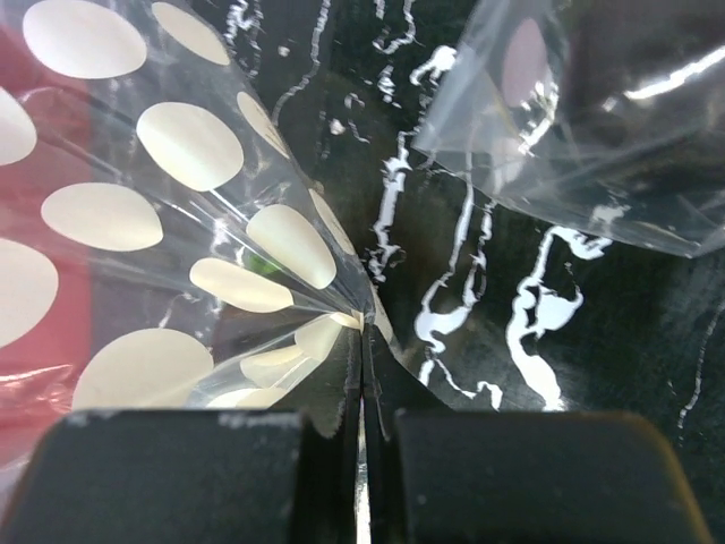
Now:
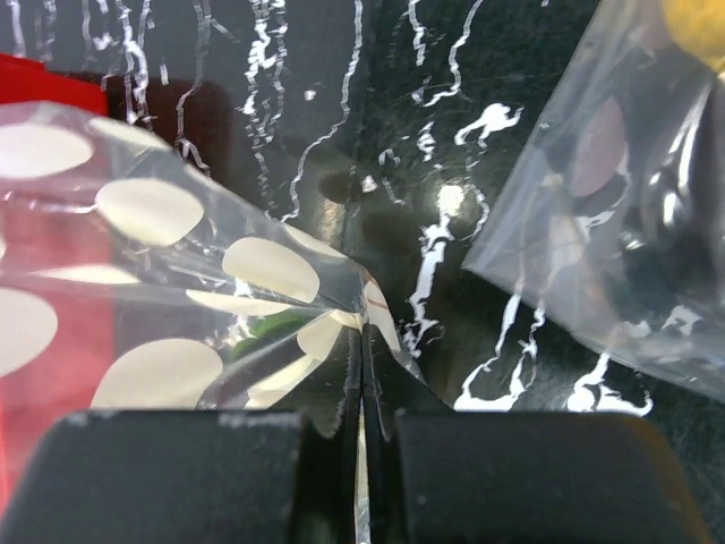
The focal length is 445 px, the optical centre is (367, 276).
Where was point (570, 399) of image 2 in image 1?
[514, 301]
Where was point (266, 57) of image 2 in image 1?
[244, 20]
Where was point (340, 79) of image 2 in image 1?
[310, 35]
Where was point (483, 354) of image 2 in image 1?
[440, 271]
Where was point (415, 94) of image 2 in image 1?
[375, 43]
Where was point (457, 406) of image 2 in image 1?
[418, 323]
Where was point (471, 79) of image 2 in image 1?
[423, 27]
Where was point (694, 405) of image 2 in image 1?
[616, 292]
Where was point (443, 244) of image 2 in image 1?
[403, 175]
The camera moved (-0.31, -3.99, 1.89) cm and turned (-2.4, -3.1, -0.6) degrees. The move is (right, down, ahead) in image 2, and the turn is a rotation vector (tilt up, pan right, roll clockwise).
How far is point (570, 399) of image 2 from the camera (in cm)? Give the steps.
Match in image 1: (514, 301)
Lens distortion: small
Without the rotation = (514, 301) rotated by (2.4, 3.1, 0.6) degrees = (541, 284)
Parallax in y = 284 - 399 = -115 px
Pixels from centre = 284 - 276 = 8 px
Depth = (focal length * move down - pixels from centre * move ahead) / parallax = (445 * (-3.99) - 8 * 1.89) / (-115) = (-1775.55 - 15.12) / (-115) = -1790.67 / (-115) = 15.6 cm
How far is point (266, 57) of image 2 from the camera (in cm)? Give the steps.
Match in image 1: (244, 20)
Lens distortion: small
Without the rotation = (244, 20) rotated by (2.4, 3.1, 0.6) degrees = (270, -3)
Parallax in y = -3 - 57 = -60 px
Pixels from centre = -3 - 276 = -279 px
Depth = (focal length * move down - pixels from centre * move ahead) / parallax = (445 * (-3.99) - (-279) * 1.89) / (-60) = (-1775.55 - (-527.31)) / (-60) = -1248.24 / (-60) = 20.8 cm
